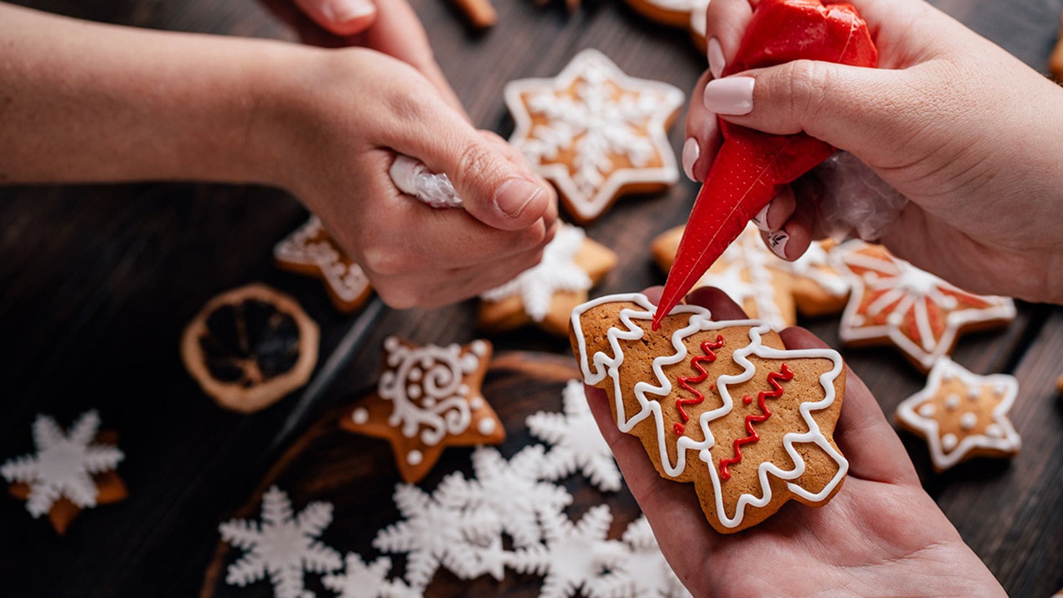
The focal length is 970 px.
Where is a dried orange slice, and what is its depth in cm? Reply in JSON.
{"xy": [250, 347], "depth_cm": 39.0}
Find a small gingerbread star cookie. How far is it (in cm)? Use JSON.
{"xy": [908, 304], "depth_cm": 38.6}
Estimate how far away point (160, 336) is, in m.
0.395
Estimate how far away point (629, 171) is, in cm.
40.6
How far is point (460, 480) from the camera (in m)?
0.364
